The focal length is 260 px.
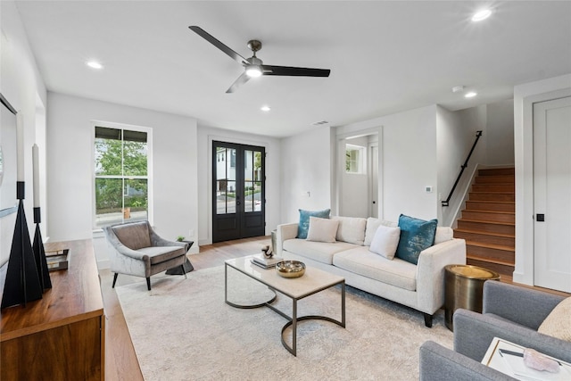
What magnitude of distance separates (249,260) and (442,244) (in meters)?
2.04

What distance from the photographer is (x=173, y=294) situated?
304 centimetres

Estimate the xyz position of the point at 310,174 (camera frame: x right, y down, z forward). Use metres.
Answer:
(0.61, -0.38, 6.12)

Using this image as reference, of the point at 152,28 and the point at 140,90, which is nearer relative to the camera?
the point at 152,28

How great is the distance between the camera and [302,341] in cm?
212

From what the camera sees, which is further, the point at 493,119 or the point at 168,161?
the point at 493,119

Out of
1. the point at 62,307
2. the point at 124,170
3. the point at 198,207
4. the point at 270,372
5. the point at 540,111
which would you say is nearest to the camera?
the point at 62,307

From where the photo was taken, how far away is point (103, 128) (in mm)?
4195

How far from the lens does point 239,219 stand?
20.6ft

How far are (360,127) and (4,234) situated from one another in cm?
519

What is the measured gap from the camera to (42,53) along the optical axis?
257 cm

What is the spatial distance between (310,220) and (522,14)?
9.73ft

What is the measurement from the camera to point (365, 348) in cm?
202

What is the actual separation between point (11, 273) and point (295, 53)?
2582 mm

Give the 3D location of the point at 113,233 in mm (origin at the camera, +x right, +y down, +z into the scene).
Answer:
(-2231, 556, 3316)

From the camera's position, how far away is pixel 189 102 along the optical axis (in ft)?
13.2

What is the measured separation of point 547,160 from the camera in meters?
3.22

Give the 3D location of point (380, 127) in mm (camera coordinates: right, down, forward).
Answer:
(1828, -1218, 4910)

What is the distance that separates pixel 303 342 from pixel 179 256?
2096mm

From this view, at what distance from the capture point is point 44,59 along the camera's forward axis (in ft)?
8.80

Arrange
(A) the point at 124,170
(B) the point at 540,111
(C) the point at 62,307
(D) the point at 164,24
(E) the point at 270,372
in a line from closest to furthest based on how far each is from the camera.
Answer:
1. (C) the point at 62,307
2. (E) the point at 270,372
3. (D) the point at 164,24
4. (B) the point at 540,111
5. (A) the point at 124,170

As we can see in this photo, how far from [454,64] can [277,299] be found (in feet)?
10.7
